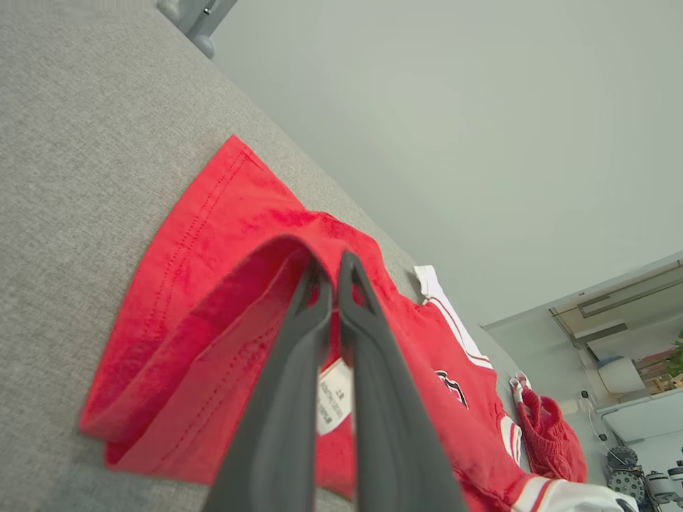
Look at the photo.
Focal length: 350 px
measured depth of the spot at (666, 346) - 419.9 cm
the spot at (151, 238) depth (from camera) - 15.7 cm
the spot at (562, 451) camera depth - 41.4 cm
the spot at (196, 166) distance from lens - 20.3 cm
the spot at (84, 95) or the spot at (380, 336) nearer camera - the spot at (380, 336)
